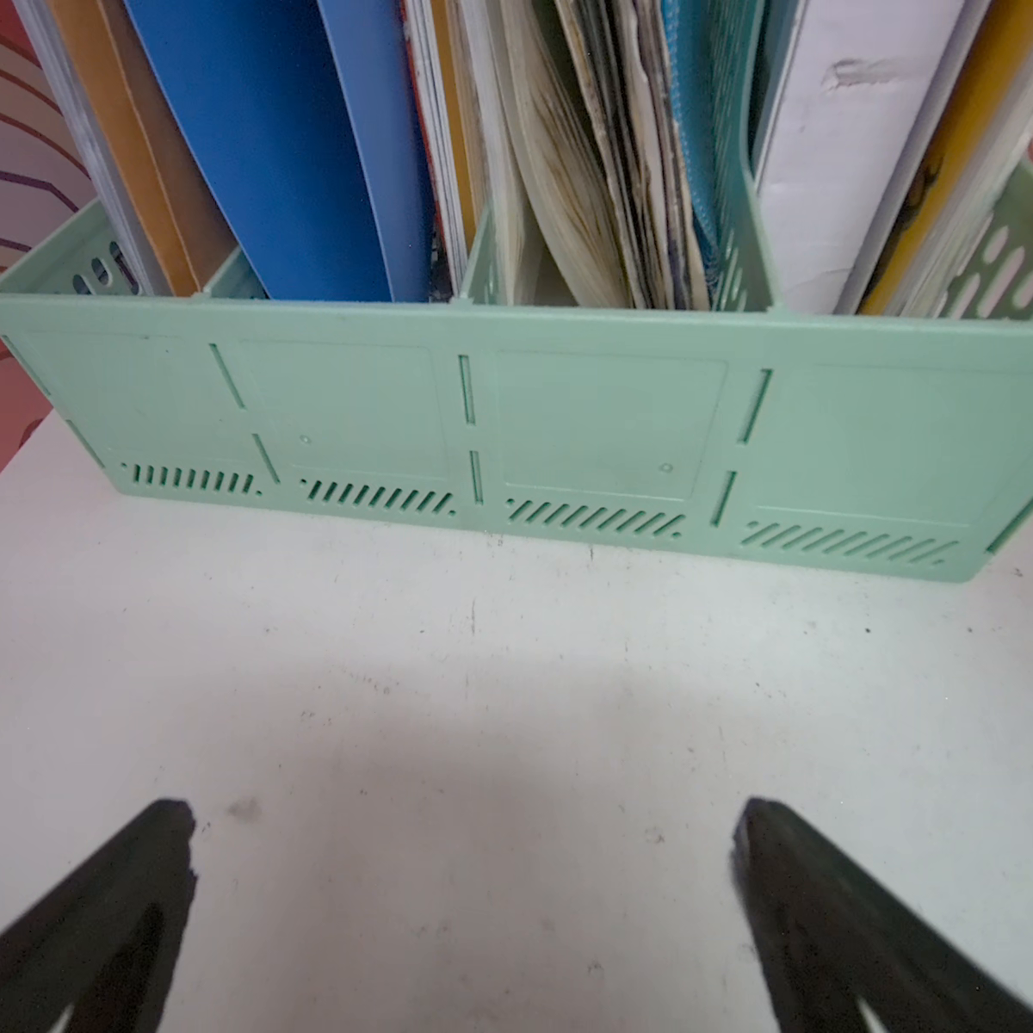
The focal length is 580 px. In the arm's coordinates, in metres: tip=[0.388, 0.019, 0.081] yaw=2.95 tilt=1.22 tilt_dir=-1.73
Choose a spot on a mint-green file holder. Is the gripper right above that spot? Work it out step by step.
Mint-green file holder: at (755, 432)
Spot straight below the gripper: (488, 922)
Offset right in the image: about 0.082 m
Offset up in the image: about 0.096 m
Image right, in the arm's axes = (cos(yaw), sin(yaw)) = (cos(2.95), sin(2.95)) = (-0.982, 0.190)
Image up, in the arm's axes = (-sin(yaw), cos(yaw)) = (-0.190, -0.982)
Move = offset right * image right + offset up * image up = 0.082 * (-0.982, 0.190) + 0.096 * (-0.190, -0.982) = (-0.099, -0.079) m
Target = tip + move = (0.388, 0.019) + (-0.099, -0.079) = (0.289, -0.060) m
Distance to move = sqrt((-0.099)^2 + (-0.079)^2) = 0.127 m
Lined up (within 0.02 m)? 0.127 >= 0.02, so no
